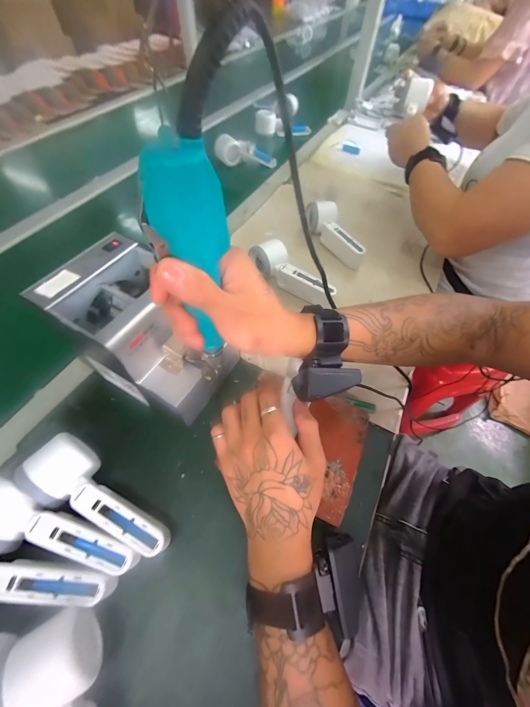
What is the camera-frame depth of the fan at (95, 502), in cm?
28.1
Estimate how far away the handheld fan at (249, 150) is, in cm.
71.0
